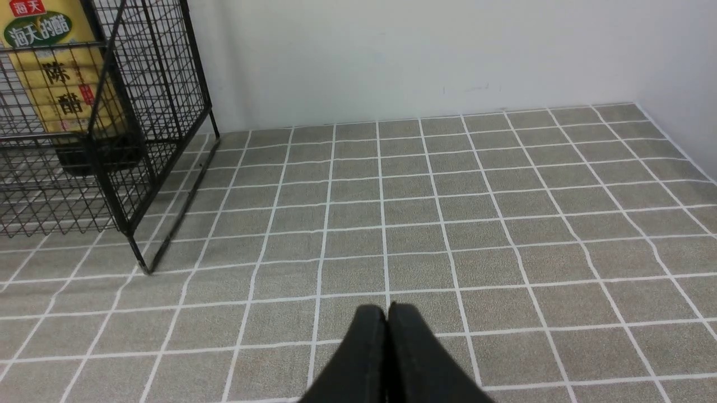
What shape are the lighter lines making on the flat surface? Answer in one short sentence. They form a grid of four-sided cells.
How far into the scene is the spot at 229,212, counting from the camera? 46.8 cm
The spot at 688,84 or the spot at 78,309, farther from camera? the spot at 688,84
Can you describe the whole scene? A grey surface with a grid of pale lines fills most of the view, with a plain whitish wall behind it. A black wire basket stands at the left, with a yellow-labelled item bearing Chinese characters inside it. A dark pointed gripper reaches in from the bottom edge.
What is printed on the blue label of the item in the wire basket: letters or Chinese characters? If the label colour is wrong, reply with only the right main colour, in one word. Yellow
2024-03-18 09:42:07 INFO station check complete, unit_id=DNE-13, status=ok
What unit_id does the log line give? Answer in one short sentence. The unit_id is DNE-13.
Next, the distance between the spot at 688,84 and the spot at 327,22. 41.8 cm
